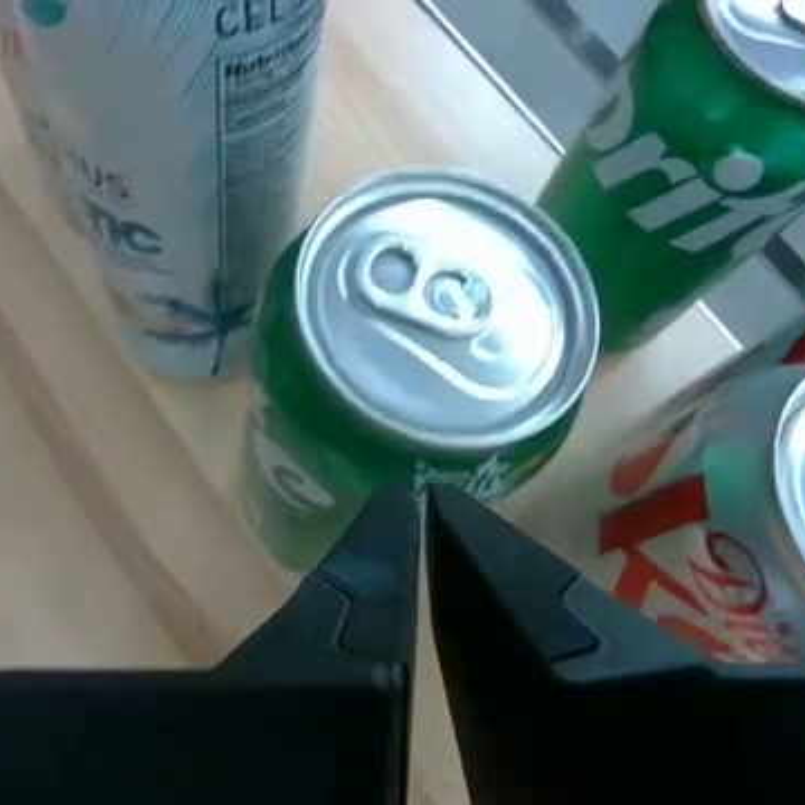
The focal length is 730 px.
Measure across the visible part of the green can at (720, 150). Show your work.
Physical size ~ 5.9 cm
Edge pixels: (637, 50), (783, 225)
Apparent size = sqrt((783 - 637)**2 + (225 - 50)**2) = 228 px
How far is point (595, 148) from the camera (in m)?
0.206
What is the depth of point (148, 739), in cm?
3.4
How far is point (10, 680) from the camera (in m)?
0.036
